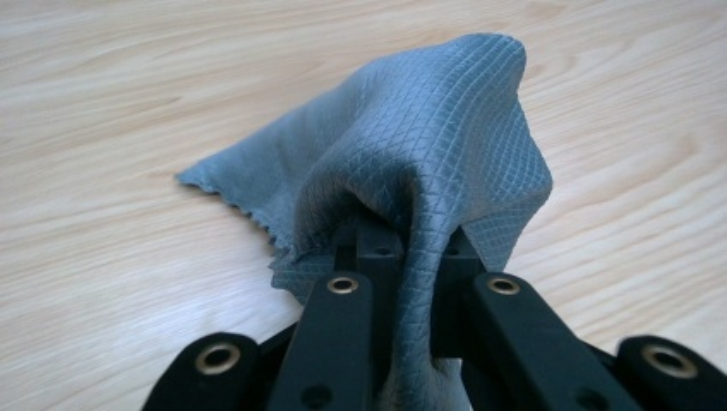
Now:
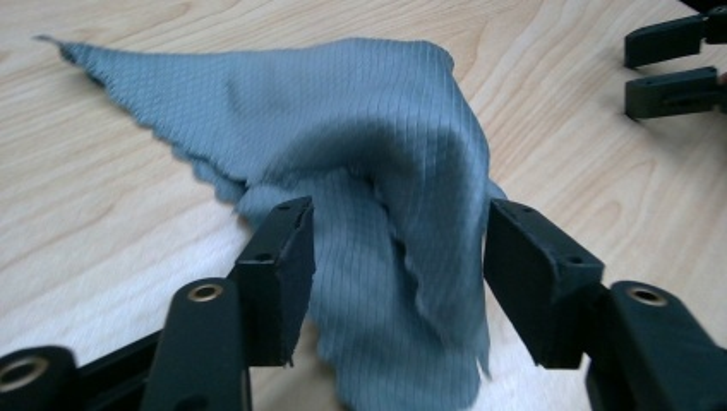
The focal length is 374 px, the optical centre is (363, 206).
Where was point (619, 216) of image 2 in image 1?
out of view
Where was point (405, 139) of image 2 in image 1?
moved
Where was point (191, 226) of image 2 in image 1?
[584, 219]
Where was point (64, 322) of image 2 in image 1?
[527, 260]
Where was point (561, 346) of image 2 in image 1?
on the gripper
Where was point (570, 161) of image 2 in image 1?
out of view
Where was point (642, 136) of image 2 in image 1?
out of view
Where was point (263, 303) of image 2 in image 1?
on the gripper
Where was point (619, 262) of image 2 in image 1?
out of view
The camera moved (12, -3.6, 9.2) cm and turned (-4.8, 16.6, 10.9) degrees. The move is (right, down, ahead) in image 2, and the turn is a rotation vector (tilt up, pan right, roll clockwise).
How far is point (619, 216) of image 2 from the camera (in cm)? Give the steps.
In image 1: out of view, so can't triangulate
Depth ~ 18.2 cm
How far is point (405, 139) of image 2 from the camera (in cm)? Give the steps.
In image 1: it moved, so can't triangulate
Depth ~ 9.7 cm
